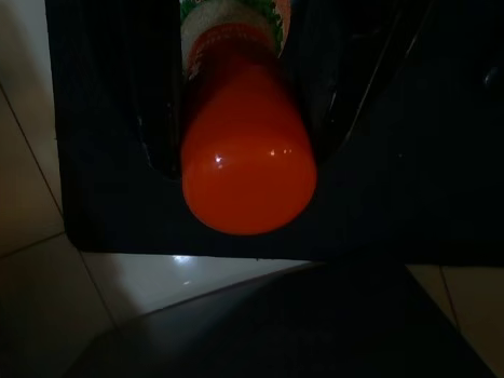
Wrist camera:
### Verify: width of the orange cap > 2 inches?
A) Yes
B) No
B)

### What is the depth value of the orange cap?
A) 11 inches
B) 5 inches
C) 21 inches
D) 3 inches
D)

